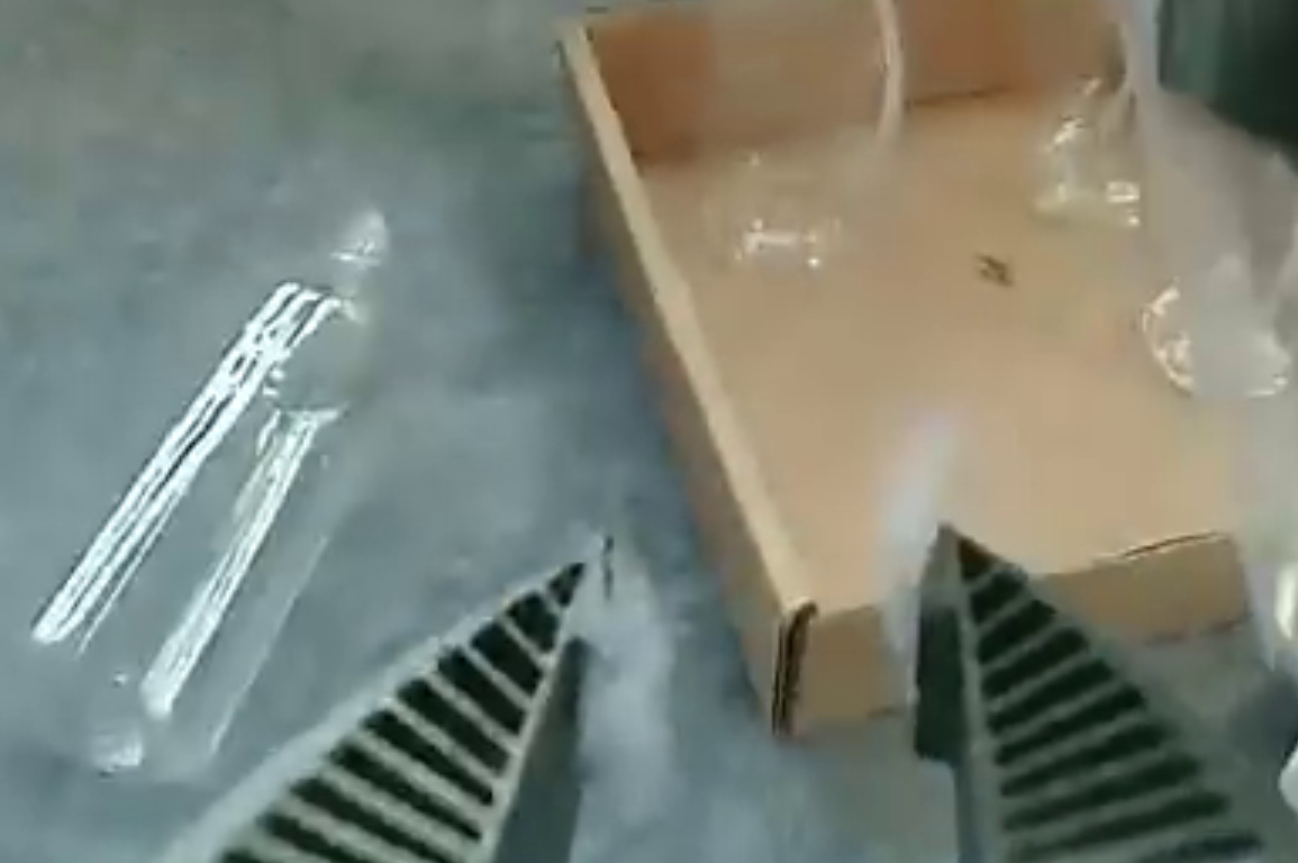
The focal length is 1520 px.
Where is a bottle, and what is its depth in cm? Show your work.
Position in the image: (143, 652)
Opposite edges: (77, 752), (373, 338)
Apparent span = √((373 − 77)² + (752 − 338)²) = 509 px
Actual span ≈ 9.9 cm
Distance from the camera = focal length × actual span ÷ apparent span = 1520 × 9.9 ÷ 509 = 29.6 cm
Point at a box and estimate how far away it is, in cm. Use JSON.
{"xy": [982, 311], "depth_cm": 32.8}
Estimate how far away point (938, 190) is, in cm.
35.2
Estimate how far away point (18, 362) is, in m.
0.32
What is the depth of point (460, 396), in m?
0.31
